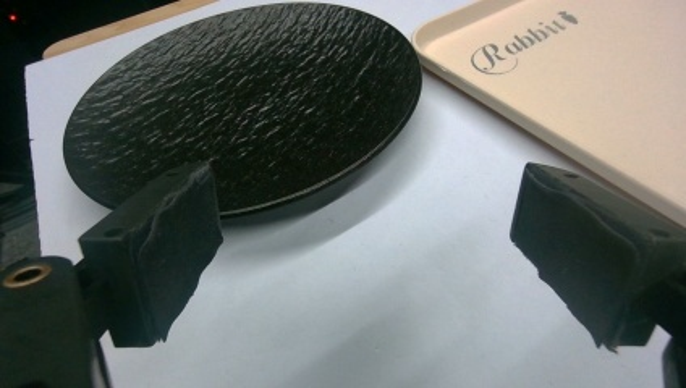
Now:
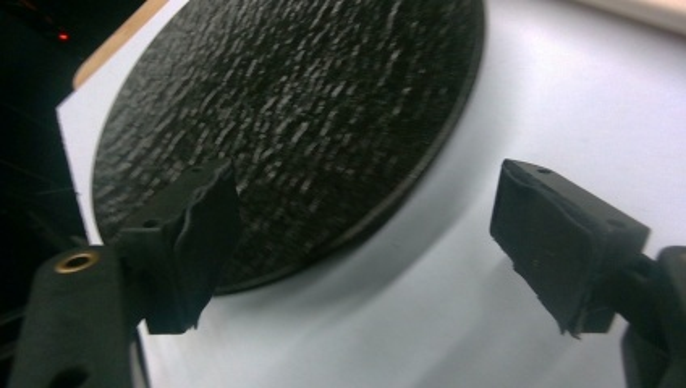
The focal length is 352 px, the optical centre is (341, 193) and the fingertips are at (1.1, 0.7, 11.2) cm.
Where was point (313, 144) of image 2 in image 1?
[282, 140]
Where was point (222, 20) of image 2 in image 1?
[225, 41]
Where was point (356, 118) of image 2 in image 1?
[320, 130]
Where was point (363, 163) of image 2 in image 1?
[320, 155]
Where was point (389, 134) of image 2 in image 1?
[343, 142]
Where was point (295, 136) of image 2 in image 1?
[268, 133]
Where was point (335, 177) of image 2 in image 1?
[296, 162]
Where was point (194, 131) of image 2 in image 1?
[179, 113]
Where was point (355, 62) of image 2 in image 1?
[326, 96]
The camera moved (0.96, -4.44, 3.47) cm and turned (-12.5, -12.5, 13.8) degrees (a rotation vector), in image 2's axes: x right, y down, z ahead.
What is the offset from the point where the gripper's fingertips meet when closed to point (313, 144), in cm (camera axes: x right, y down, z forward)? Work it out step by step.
Same point in image 1: (282, 140)
Lens distortion: small
With the camera's turn undone = (282, 140) rotated by (12.5, 12.5, -13.8) degrees = (337, 67)
Parallax in y = 67 - 144 = -77 px
Pixels from centre = 67 - 193 = -126 px
Depth = (focal length × move down - pixels from centre × move ahead) / parallax = (352 × (-4.44) - (-126) × 3.47) / (-77) = (-1562.88 - (-437.22)) / (-77) = -1125.66 / (-77) = 14.6 cm
Right of the camera = (x - centre x) × depth / focal length = (313 - 341) × 14.6 / 352 = -1.2 cm
Down from the camera = (y - centre y) × depth / focal length = (144 - 193) × 14.6 / 352 = -2.0 cm
Offset = (right, down, depth) - fingertips = (-1.2, -2.0, 14.6) - (1.1, 0.7, 11.2) = (-2.3, -2.7, 3.4) cm
Is that point where the fingertips would close? no
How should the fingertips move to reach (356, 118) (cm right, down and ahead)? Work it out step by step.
Same point in image 1: (320, 130)
Lens distortion: small
With the camera's turn undone = (320, 130) rotated by (12.5, 12.5, -13.8) degrees = (373, 44)
Parallax in y = 44 - 118 = -74 px
Pixels from centre = 44 - 193 = -149 px
Depth = (focal length × move down - pixels from centre × move ahead) / parallax = (352 × (-4.44) - (-149) × 3.47) / (-74) = (-1562.88 - (-517.03)) / (-74) = -1045.85 / (-74) = 14.1 cm
Right of the camera = (x - centre x) × depth / focal length = (356 - 341) × 14.1 / 352 = 0.6 cm
Down from the camera = (y - centre y) × depth / focal length = (118 - 193) × 14.1 / 352 = -3.0 cm
Offset = (right, down, depth) - fingertips = (0.6, -3.0, 14.1) - (1.1, 0.7, 11.2) = (-0.5, -3.7, 2.9) cm
Is that point where the fingertips would close? no
